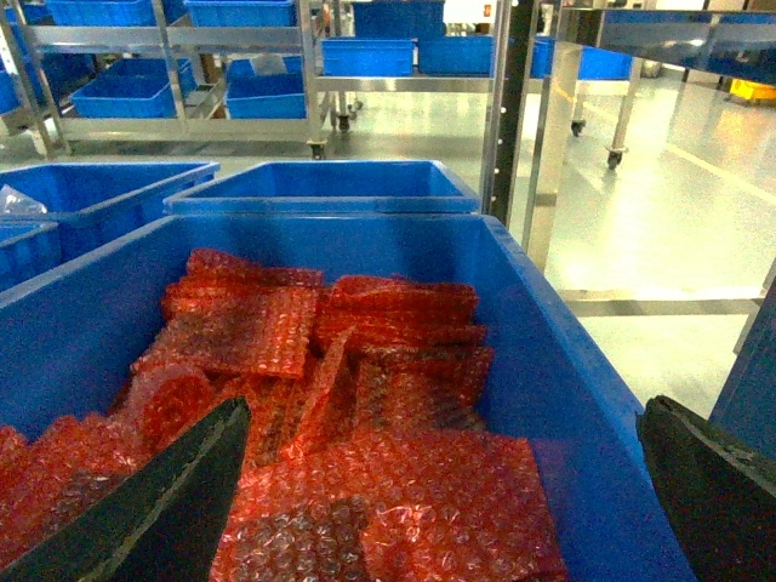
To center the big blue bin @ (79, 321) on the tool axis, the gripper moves 24.1 cm left and 11.7 cm down.
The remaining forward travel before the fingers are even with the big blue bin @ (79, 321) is 21.5 cm.
